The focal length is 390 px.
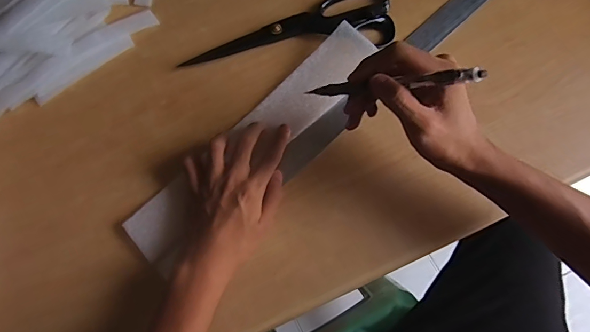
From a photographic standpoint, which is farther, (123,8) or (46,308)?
(123,8)

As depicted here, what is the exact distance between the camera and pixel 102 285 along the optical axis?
1.249 ft

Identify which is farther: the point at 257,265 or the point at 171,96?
the point at 171,96

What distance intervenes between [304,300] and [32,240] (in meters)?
0.284

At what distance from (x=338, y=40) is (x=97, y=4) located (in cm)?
28.6

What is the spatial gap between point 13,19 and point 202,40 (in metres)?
0.215

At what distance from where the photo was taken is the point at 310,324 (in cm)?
109.2

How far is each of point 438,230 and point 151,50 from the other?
1.201 feet

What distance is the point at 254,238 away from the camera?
1.193ft

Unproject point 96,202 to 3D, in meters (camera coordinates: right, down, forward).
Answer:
(-0.210, 0.038, 0.394)

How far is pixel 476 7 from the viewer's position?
0.455m

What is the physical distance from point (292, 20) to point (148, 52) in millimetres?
173

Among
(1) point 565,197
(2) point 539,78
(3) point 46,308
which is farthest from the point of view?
(2) point 539,78

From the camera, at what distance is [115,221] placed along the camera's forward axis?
1.296 ft

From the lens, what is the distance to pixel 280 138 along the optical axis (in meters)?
0.405

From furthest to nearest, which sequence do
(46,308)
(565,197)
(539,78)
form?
(539,78), (46,308), (565,197)

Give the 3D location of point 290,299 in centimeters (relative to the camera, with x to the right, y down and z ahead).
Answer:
(-0.6, 12.7, 38.6)

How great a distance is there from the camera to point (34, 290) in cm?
37.2

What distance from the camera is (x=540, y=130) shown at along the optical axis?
426mm

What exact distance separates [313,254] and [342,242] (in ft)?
0.104

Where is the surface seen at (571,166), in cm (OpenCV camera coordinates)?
(26.9, -0.1, 42.0)

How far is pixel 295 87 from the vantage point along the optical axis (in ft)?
1.393

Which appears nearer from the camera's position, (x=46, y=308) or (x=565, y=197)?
(x=565, y=197)
